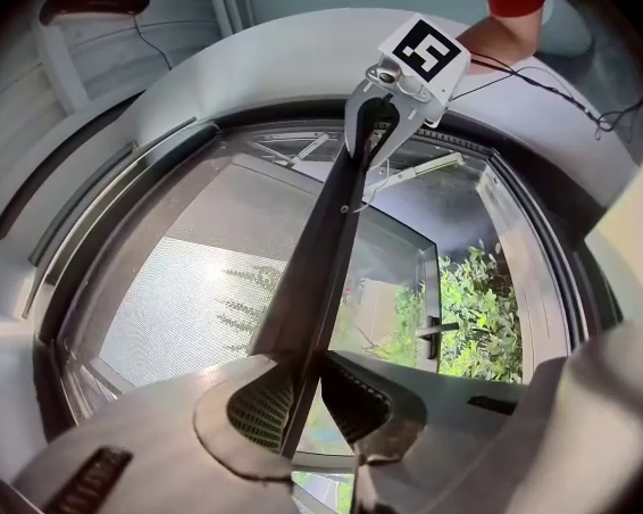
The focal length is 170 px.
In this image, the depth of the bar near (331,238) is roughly 135 mm.
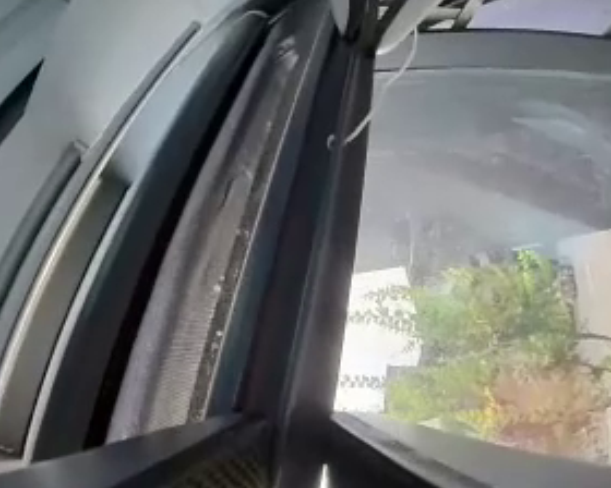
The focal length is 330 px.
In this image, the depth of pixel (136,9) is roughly 453 mm.
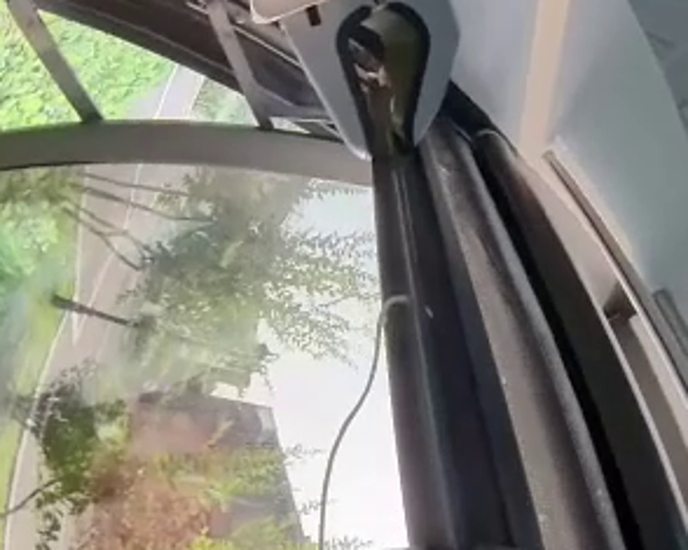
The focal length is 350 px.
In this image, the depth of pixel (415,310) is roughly 143 mm.
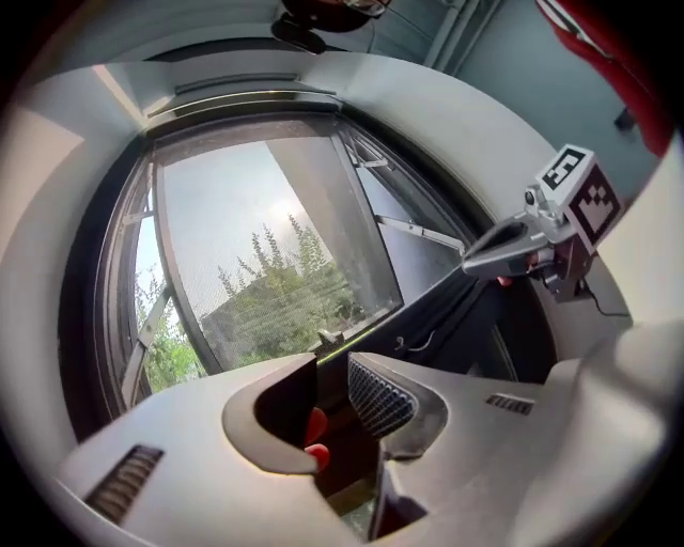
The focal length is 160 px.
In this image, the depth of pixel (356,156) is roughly 531 mm.
